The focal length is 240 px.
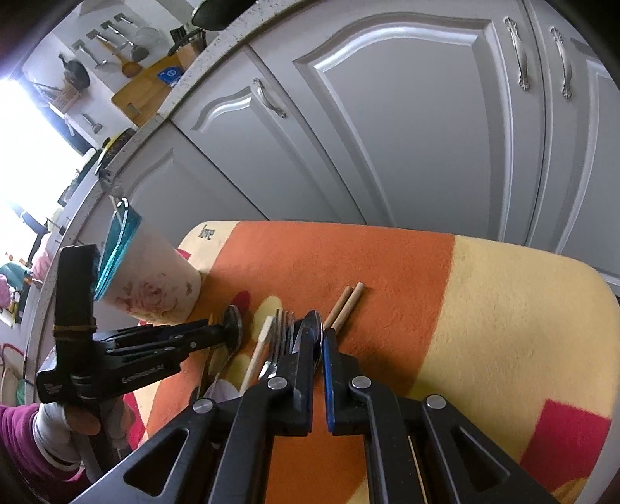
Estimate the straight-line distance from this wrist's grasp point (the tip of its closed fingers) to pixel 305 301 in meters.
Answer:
0.06

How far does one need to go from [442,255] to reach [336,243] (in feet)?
0.29

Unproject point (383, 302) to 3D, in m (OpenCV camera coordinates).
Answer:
(0.047, 0.018, 0.152)

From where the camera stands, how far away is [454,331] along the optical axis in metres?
0.12

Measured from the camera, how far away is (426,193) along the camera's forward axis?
0.44m

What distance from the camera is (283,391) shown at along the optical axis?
0.08 m

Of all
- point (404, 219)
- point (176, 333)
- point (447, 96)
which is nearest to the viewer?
point (176, 333)

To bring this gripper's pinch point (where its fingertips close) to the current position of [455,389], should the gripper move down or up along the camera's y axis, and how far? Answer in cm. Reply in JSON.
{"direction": "down", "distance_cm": 2.6}

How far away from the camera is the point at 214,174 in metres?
0.74

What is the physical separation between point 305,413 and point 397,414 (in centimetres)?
3.1

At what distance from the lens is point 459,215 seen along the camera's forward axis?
0.44m

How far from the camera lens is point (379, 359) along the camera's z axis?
134 mm

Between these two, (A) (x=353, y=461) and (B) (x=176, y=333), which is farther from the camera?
(B) (x=176, y=333)

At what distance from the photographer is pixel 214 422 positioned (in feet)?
0.20

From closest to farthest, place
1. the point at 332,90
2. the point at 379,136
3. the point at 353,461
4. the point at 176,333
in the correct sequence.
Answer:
the point at 353,461
the point at 176,333
the point at 332,90
the point at 379,136

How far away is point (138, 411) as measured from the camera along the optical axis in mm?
236

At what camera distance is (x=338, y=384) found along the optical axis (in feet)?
0.27

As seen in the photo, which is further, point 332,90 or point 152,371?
point 332,90

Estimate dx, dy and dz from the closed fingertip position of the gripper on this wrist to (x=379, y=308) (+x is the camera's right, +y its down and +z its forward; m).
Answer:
(0.043, -0.015, 0.022)

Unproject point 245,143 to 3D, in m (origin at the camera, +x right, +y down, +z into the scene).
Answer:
(-0.180, -0.354, 0.555)

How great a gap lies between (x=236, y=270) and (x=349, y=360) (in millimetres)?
188

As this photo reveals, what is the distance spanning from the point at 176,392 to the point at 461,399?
26.7 cm

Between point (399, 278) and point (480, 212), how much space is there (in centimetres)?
40.4

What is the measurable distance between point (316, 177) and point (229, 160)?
0.31m

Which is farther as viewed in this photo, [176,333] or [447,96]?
[447,96]

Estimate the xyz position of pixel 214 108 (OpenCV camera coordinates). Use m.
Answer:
(-0.244, -0.417, 0.455)

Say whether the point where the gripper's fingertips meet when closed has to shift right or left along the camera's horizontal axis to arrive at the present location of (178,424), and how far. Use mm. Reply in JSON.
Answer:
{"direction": "left", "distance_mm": 43}
